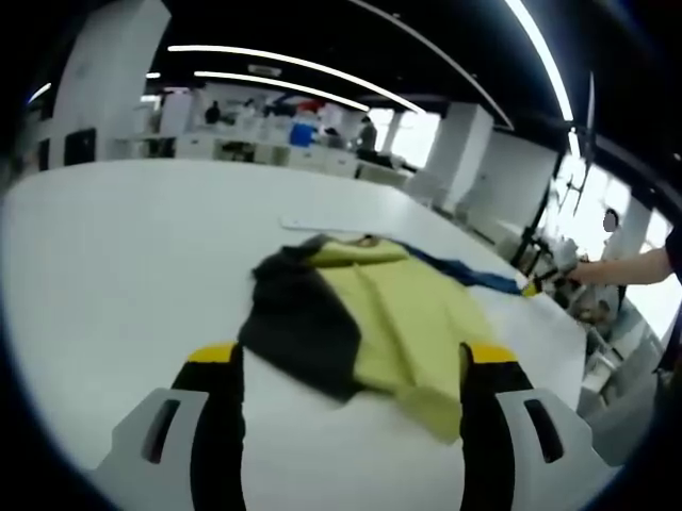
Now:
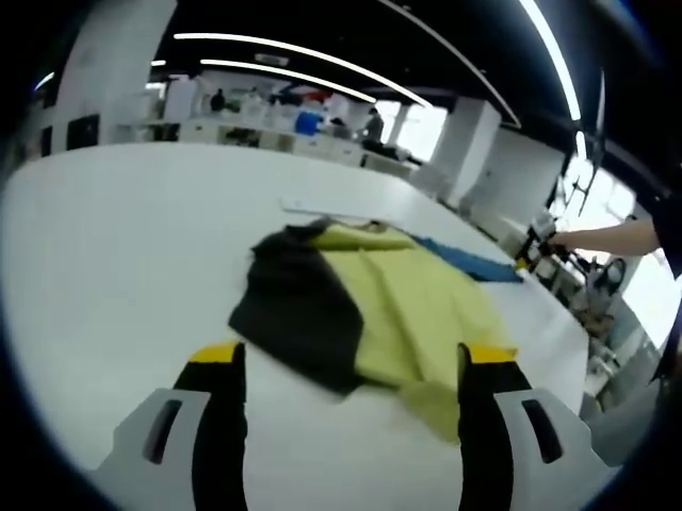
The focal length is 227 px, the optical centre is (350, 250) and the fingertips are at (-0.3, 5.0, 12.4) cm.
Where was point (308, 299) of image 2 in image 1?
[307, 315]
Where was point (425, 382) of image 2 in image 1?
[417, 387]
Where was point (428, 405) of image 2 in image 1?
[423, 408]
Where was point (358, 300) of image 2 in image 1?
[354, 312]
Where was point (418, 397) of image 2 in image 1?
[412, 401]
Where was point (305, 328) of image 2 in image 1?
[305, 341]
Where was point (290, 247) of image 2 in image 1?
[288, 267]
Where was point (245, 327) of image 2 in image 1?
[251, 343]
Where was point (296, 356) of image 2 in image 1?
[298, 366]
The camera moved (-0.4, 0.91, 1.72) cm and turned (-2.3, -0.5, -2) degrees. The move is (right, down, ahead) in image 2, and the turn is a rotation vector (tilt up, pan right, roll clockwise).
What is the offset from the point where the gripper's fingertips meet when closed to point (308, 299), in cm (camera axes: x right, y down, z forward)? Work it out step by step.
Same point in image 1: (307, 315)
Lens distortion: small
Corrected for the turn = (307, 315) rotated by (2.3, 0.5, 2) degrees = (307, 304)
Disparity in y = 304 − 299 = 5 px, too small to triangulate
Depth ≈ 20.2 cm
Right of the camera ≈ -3.8 cm
Down from the camera ≈ 4.5 cm
From the fingertips = (right, down, depth) − fingertips = (-3.8, 4.5, 20.2) − (-0.3, 5.0, 12.4) = (-3.5, -0.5, 7.8) cm
Between the fingers? no
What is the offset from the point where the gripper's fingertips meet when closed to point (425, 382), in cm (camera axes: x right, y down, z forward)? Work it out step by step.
Same point in image 1: (417, 387)
Lens distortion: too large to triangulate
Depth ≈ 14.2 cm
Right of the camera ≈ 5.7 cm
Down from the camera ≈ 9.9 cm
From the fingertips = (right, down, depth) − fingertips = (5.7, 9.9, 14.2) − (-0.3, 5.0, 12.4) = (6.0, 4.9, 1.8) cm
Between the fingers? no
